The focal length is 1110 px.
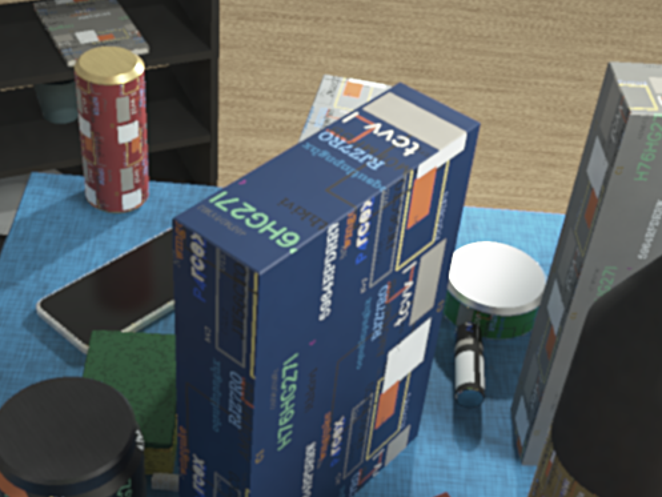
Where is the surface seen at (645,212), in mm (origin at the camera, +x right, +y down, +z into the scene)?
(178, -20, 623)

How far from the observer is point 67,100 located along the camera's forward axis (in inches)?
76.14

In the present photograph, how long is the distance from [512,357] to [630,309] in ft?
1.118

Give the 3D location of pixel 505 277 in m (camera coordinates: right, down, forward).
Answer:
(0.137, 0.023, 0.868)

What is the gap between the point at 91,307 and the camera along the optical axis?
0.845 meters

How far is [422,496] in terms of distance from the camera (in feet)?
2.431

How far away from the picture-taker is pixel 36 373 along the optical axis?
2.623ft

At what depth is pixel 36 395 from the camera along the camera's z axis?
2.127 ft

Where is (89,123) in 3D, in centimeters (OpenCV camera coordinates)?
(-19.1, -9.9, 88.6)

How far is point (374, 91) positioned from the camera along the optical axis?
838 mm

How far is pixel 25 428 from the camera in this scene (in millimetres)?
629

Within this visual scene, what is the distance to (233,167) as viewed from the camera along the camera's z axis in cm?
250.3

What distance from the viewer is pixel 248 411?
56.4 centimetres
